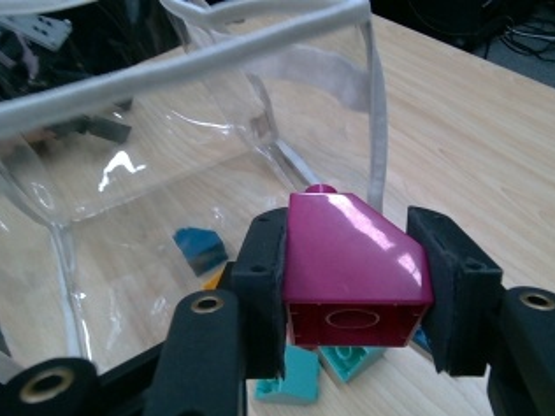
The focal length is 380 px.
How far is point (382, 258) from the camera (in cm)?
9.2
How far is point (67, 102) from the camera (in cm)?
13.7
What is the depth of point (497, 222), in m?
0.340
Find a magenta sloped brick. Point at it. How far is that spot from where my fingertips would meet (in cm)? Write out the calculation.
Where the fingertips would meet: at (345, 233), depth ≈ 11.2 cm
Magenta sloped brick: at (348, 264), depth ≈ 9.1 cm
Ahead = object depth − fingertip depth = 9.1 − 11.2 = -2.1 cm
Right of the fingertips ≈ -0.1 cm
Down from the fingertips ≈ 0.6 cm
Distance = √(ahead² + right² + down²) = √((-2.1)² + (-0.1)² + 0.6²) = 2.2 cm
